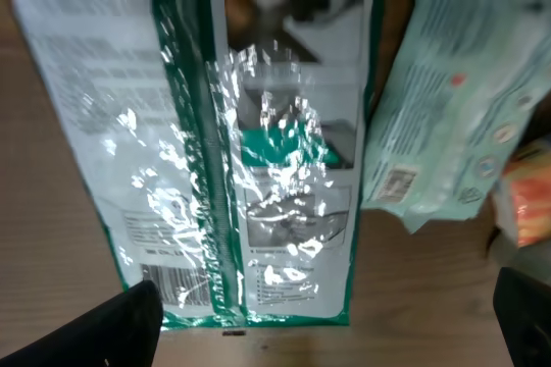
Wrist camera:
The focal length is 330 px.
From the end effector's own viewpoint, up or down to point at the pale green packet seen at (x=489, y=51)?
Up

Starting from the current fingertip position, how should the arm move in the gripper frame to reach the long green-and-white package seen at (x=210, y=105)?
44 mm to the left, 44 mm up, 61 mm forward

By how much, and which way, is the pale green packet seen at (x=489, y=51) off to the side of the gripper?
66 mm to the right

